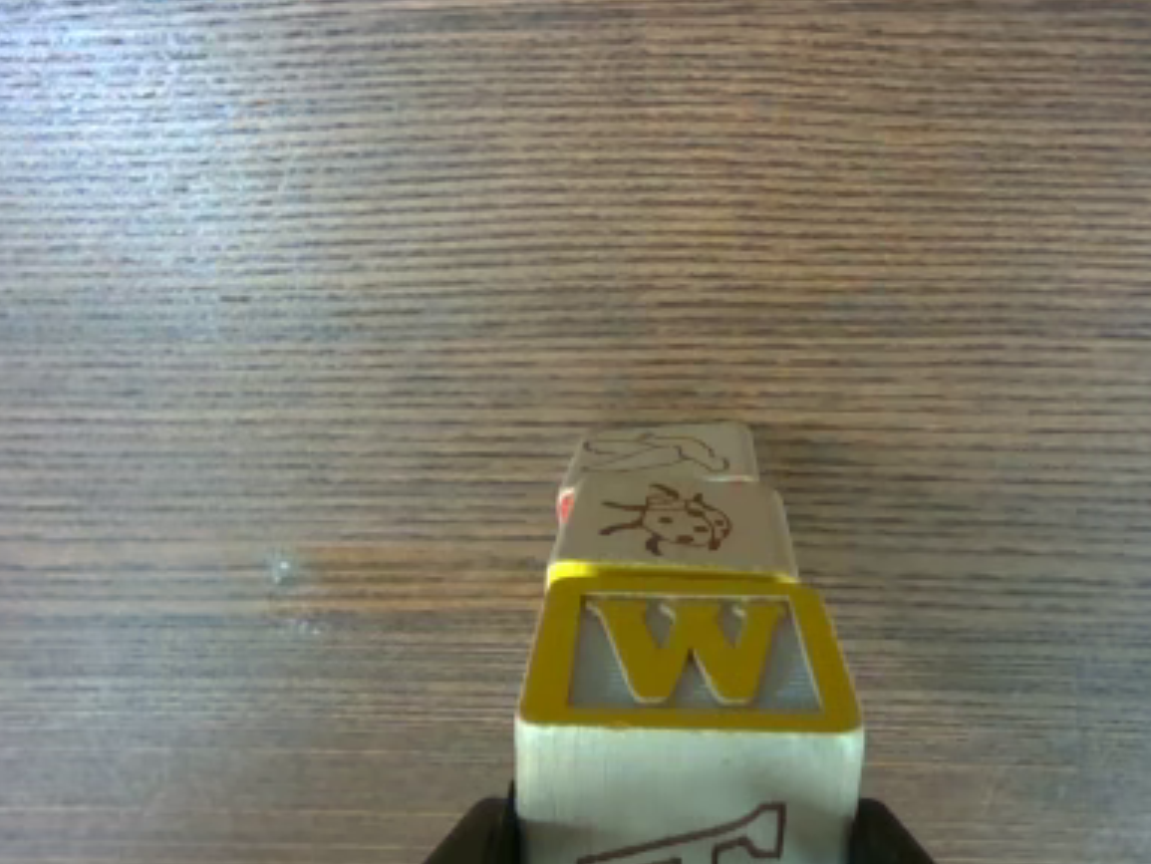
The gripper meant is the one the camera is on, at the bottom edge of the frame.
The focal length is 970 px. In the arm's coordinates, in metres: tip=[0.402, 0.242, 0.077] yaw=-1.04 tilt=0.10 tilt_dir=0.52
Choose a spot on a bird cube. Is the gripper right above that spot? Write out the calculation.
Bird cube: pixel (689, 742)
Where the gripper would land: (682, 846)
Error right in the image ≈ 0.000 m
Error up in the image ≈ 0.014 m
Image right, in the arm's axes = (cos(yaw), sin(yaw)) = (cos(-1.04), sin(-1.04)) = (0.506, -0.862)
Image up, in the arm's axes = (-sin(yaw), cos(yaw)) = (0.862, 0.506)
Move = error right · image right + error up · image up = 0.000 · (0.506, -0.862) + 0.014 · (0.862, 0.506) = (0.012, 0.007) m
New position = tip + move = (0.402, 0.242) + (0.012, 0.007) = (0.414, 0.249) m
Distance to move = √(0.012² + 0.007²) = 0.014 m
Lined up (within 0.02 m)? 0.014 < 0.02, so yes
